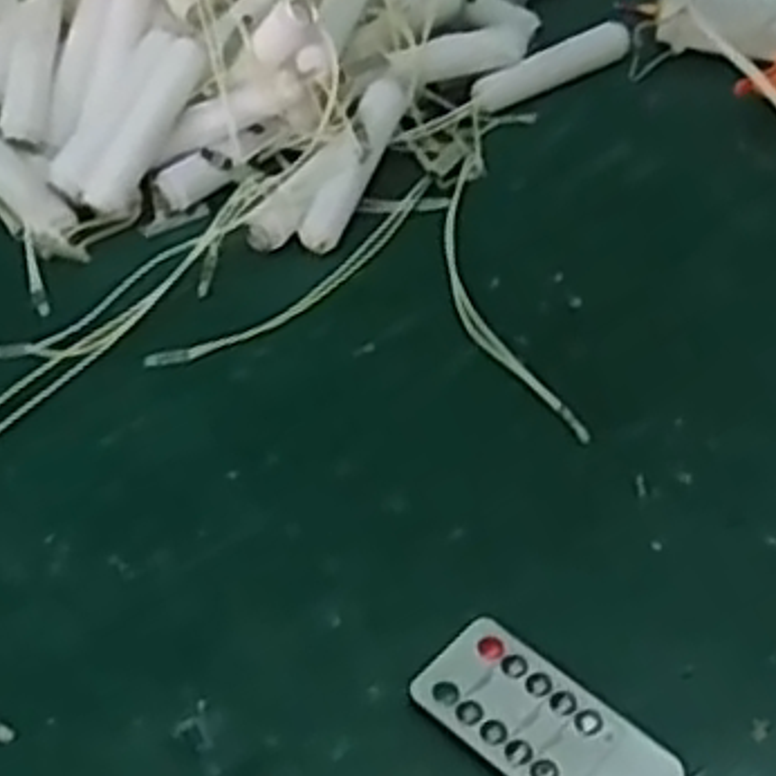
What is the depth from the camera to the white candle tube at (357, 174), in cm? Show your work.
Opposite edges: (395, 78), (313, 252)
Actual size across the line of sight ≈ 8.6 cm
Size in the image = √((395 - 313)² + (252 - 78)²) = 192 px
Focal length ≈ 1290 px
Depth = focal length × actual size / size in the image = 1290 × 8.6 / 192 = 57.8 cm
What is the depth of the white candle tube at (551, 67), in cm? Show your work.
Opposite edges: (471, 103), (631, 33)
Actual size across the line of sight ≈ 8.8 cm
Size in the image = √((631 - 471)² + (103 - 33)²) = 175 px
Depth = focal length × actual size / size in the image = 1290 × 8.8 / 175 = 64.9 cm
